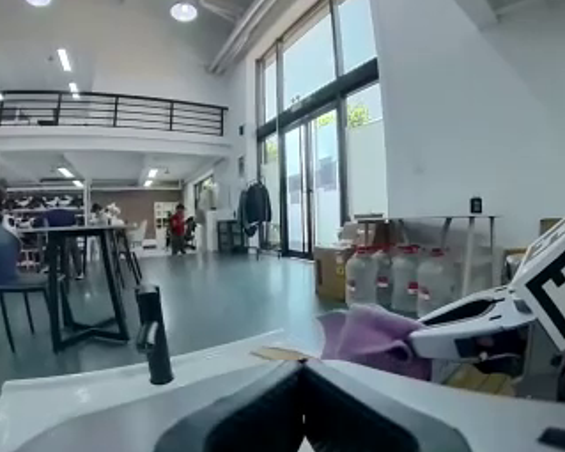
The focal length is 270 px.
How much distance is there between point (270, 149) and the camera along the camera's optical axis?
526.2cm

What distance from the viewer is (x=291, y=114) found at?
14.510 feet

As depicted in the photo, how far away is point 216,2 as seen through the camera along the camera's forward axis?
432.8cm

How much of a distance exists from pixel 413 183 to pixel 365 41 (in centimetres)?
220.3

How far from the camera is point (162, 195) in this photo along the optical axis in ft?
23.221

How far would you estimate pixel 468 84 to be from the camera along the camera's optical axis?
1856 millimetres

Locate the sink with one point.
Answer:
(61, 401)

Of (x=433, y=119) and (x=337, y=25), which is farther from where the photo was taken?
(x=337, y=25)

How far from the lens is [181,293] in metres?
2.718

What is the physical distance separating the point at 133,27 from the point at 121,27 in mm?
293

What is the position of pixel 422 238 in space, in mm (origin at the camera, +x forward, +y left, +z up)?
(2335, -1318, -119)

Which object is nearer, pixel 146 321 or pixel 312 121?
pixel 146 321

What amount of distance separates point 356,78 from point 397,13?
99.9 centimetres

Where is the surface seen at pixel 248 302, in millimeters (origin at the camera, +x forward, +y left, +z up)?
(2432, 315, -711)

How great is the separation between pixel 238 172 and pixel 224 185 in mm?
853

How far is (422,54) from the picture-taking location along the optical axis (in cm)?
217.1

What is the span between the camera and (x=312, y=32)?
4001mm

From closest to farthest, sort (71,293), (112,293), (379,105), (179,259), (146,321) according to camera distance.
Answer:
(146,321), (112,293), (71,293), (379,105), (179,259)
